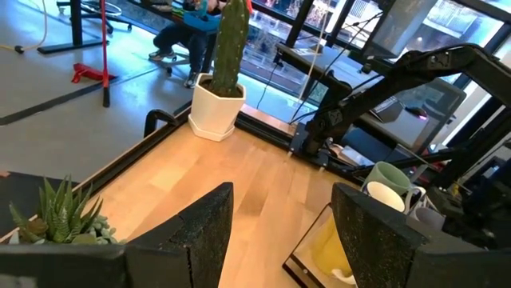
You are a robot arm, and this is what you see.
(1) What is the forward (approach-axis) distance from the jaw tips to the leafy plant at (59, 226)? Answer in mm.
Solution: ~157 millimetres
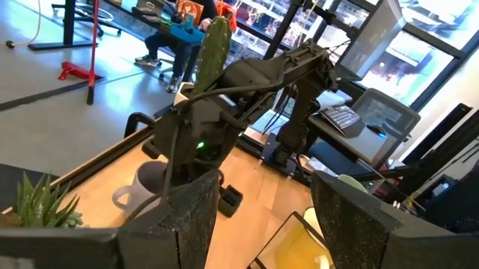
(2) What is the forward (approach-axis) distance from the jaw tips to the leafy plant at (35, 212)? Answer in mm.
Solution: ~149 millimetres
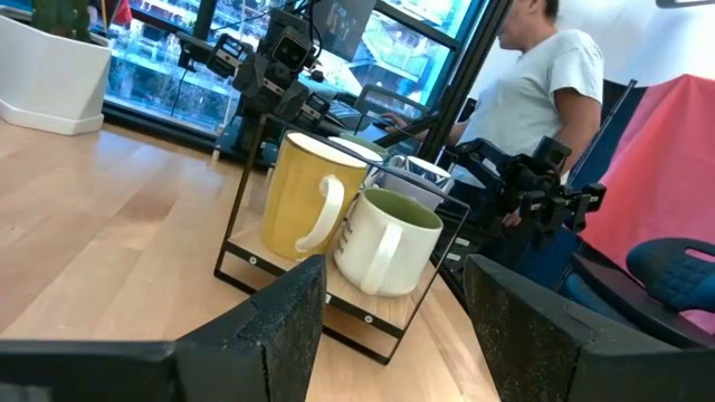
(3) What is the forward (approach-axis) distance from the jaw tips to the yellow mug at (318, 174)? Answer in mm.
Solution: ~233 millimetres
